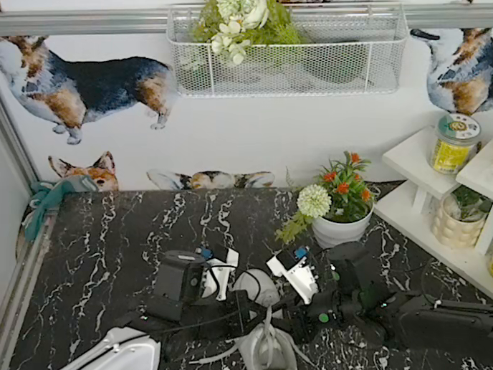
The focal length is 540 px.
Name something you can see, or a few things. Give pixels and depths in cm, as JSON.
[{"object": "cream bumpy pot plant", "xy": [457, 224], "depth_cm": 106.4}, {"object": "teal cloth", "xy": [46, 196], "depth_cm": 120.3}, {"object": "white wire basket", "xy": [342, 48], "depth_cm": 85.7}, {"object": "white green artificial flowers", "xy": [243, 16], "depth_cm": 80.1}]
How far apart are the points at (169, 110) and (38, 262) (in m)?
0.425
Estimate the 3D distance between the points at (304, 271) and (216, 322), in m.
0.164
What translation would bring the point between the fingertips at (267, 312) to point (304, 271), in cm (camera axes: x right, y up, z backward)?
5.8, 6.9, 3.2
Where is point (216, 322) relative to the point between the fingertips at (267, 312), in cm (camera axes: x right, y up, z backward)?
-7.2, 0.1, 10.6
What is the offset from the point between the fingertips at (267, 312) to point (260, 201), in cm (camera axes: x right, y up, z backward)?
-2.0, 20.4, -34.8
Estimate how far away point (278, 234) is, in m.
1.036
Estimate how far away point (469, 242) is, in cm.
110.0
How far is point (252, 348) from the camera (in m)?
0.887
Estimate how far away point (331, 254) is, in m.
0.791
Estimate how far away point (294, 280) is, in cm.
83.6
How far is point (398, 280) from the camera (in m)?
1.079
